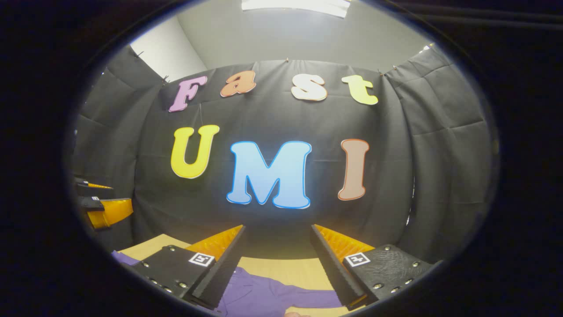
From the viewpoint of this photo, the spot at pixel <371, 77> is 72 centimetres away.
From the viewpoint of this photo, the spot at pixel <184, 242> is 52 centimetres away.
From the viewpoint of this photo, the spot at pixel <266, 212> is 56 centimetres away.
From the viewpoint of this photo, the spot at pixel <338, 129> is 63 centimetres away.
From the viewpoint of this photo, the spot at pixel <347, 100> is 67 centimetres away.
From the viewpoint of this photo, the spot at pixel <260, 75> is 75 centimetres away.
